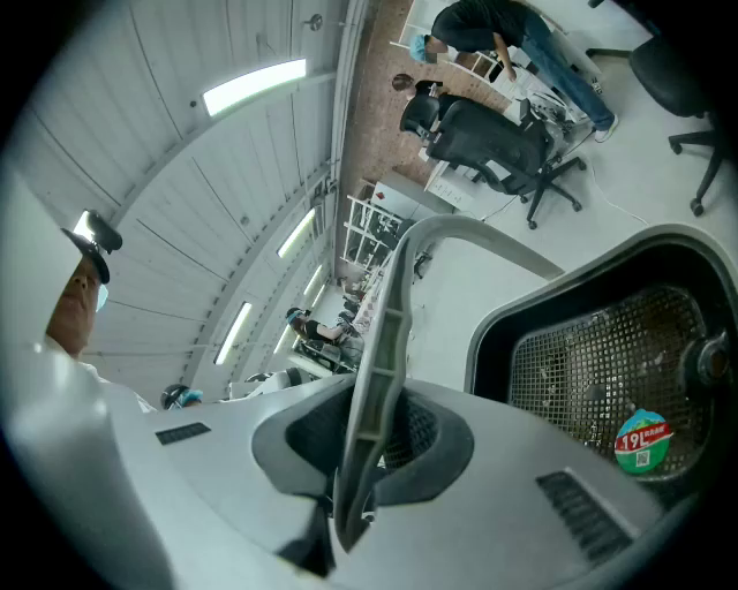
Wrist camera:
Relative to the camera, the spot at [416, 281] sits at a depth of 326cm.
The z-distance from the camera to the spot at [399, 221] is 329cm.
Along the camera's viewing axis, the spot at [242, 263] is 236cm out.
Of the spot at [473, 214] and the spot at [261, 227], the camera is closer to the spot at [473, 214].
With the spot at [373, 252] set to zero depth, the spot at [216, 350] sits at -269cm.
